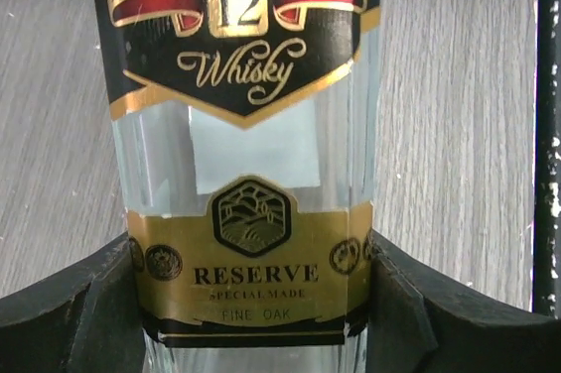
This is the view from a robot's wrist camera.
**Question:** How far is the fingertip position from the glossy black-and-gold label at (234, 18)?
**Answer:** 8.1 cm

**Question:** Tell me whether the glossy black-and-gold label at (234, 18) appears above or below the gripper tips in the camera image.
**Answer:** above

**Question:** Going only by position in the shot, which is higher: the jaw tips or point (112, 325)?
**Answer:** the jaw tips

